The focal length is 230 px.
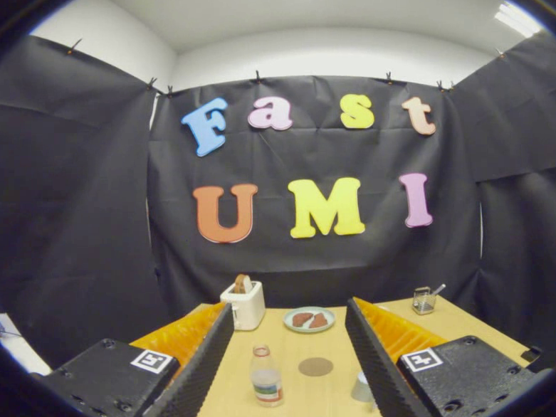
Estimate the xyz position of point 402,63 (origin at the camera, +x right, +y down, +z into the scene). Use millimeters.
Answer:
(883, -1229, 1194)

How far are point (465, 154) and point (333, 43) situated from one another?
1318mm

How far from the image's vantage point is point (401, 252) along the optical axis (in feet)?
3.245

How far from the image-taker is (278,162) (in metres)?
1.105

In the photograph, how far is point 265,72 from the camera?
1264 mm

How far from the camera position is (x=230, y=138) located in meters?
1.140

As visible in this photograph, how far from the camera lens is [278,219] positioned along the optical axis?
106.0 cm

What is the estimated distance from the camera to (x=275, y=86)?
3.833 ft

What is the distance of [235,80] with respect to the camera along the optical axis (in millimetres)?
1291

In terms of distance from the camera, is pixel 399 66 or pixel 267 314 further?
pixel 399 66

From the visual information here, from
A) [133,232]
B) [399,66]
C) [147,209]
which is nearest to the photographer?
[133,232]

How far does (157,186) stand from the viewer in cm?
108.6

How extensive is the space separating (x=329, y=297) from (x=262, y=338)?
0.434 m

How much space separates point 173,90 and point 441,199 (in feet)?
5.866

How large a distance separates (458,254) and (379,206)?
56.0cm

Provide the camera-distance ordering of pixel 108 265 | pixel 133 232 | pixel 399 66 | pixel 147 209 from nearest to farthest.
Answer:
1. pixel 108 265
2. pixel 133 232
3. pixel 147 209
4. pixel 399 66

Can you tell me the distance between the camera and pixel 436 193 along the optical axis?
1015mm

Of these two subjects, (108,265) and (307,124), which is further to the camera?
(307,124)

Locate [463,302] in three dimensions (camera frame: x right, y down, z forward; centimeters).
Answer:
(105.3, 60.9, 90.4)

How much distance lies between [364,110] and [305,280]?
1.054m

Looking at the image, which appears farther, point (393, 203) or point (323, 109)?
point (323, 109)

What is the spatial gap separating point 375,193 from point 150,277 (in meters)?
1.200

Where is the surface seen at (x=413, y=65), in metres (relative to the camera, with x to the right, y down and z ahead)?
(0.975, -1.238, 1.182)
